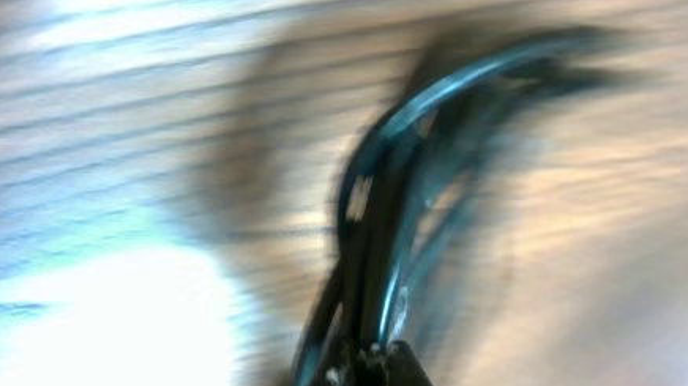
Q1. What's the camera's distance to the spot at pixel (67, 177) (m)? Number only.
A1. 0.135

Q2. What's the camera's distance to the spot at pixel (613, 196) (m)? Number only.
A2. 0.269

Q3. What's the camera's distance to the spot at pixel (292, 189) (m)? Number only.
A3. 0.170

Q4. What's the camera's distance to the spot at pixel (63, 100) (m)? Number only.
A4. 0.128

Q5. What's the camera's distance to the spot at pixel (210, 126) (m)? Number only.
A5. 0.148

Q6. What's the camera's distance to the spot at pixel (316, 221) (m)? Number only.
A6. 0.180

